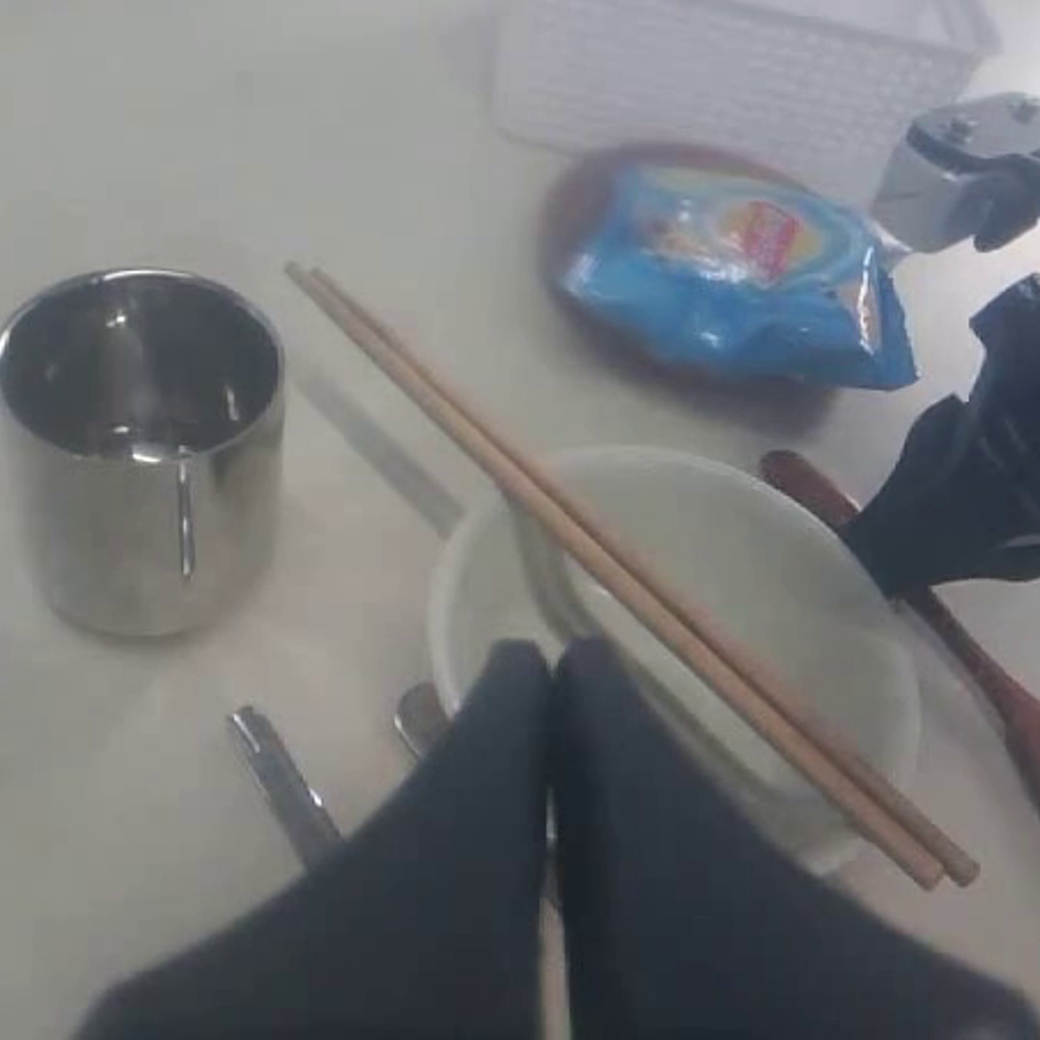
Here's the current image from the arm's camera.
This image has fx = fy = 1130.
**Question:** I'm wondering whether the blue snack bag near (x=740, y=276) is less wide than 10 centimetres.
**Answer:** no

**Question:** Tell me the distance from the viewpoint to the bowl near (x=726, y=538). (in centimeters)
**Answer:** approx. 36.6 centimetres

